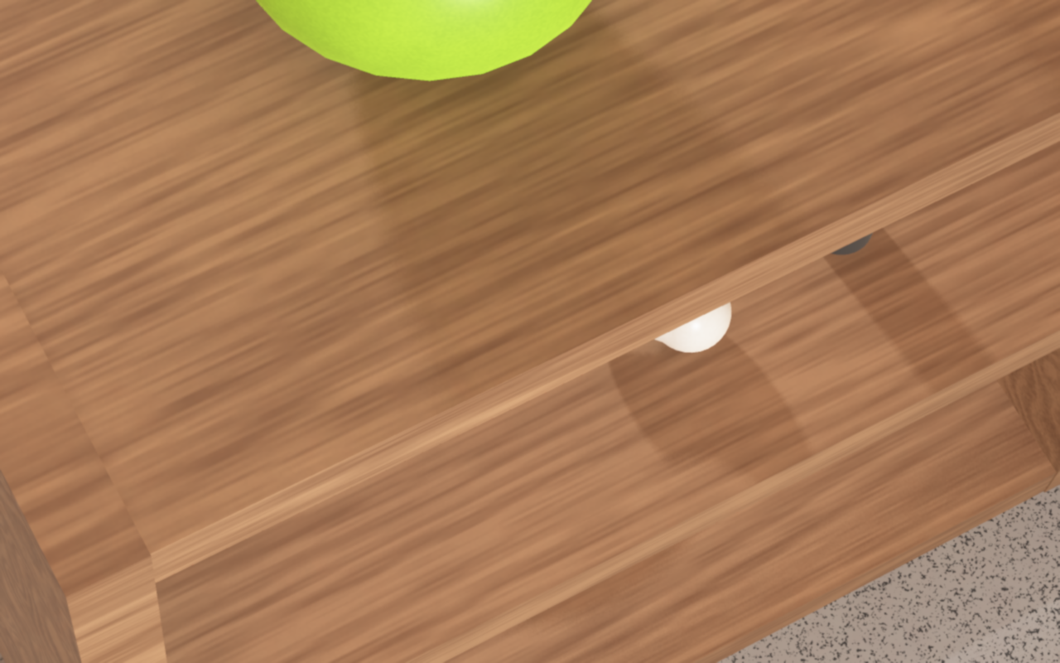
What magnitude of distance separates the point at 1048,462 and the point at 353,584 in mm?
276

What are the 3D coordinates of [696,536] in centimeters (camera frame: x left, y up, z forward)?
(-4.9, -6.0, 85.0)

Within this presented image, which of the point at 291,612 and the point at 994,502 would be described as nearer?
the point at 291,612

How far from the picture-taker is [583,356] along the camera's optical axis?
54.1 cm

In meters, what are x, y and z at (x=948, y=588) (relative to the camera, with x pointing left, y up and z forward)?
(-0.126, -0.077, 0.867)

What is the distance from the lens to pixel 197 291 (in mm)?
533

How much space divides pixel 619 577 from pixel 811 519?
61 mm

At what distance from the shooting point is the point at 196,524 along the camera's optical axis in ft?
1.689

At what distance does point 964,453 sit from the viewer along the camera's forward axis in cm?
86.6

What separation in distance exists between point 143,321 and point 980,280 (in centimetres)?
26.2

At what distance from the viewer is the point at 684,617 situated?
0.840 m

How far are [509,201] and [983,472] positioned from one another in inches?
13.99

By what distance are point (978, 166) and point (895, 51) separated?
2.8 centimetres

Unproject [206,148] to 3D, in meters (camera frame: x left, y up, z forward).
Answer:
(0.061, 0.034, 0.544)

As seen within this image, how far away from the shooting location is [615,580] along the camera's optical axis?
84.3 cm

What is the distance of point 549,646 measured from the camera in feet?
2.734

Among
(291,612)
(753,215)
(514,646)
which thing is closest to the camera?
(753,215)

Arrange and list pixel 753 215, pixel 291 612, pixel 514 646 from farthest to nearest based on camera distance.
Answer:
pixel 514 646 → pixel 291 612 → pixel 753 215

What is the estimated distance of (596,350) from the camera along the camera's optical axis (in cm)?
54.1

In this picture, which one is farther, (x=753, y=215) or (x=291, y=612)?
(x=291, y=612)

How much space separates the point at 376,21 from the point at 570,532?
0.208 m

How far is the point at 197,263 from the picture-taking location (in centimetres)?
53.5

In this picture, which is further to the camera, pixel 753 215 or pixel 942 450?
pixel 942 450
